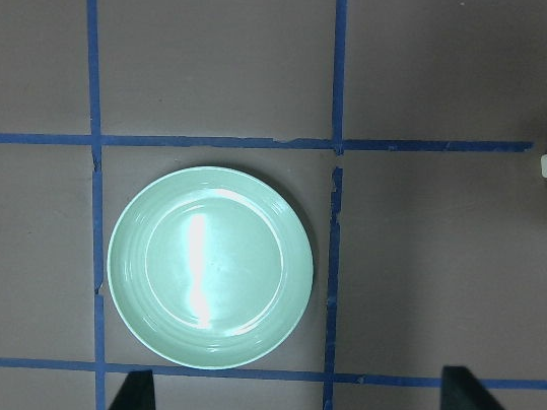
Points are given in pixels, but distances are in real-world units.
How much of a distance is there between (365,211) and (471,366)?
0.20m

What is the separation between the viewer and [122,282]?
0.47m

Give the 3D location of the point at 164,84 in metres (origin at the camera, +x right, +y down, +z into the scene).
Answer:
(-0.108, -0.119, 0.464)

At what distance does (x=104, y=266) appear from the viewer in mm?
486

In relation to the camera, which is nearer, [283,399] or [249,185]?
[249,185]

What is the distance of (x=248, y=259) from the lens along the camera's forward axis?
478mm

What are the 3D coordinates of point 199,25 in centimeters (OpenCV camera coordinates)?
(-7.2, -17.5, 45.7)

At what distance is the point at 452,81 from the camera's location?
45.7 cm

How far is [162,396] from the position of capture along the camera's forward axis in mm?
500

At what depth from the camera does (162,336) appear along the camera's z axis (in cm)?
48.4

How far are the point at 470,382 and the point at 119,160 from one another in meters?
0.41

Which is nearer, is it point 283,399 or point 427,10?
point 427,10

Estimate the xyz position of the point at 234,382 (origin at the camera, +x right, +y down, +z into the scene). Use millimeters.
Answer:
(-41, 188, 497)

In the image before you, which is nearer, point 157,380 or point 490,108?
point 490,108

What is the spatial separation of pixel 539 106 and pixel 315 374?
34.8cm

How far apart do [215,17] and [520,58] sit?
0.29 metres

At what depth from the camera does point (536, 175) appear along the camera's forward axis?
1.526ft

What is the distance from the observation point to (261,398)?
0.50m

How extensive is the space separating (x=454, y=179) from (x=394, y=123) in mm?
81

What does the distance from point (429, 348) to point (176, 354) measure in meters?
0.26

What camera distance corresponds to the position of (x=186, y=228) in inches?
18.75
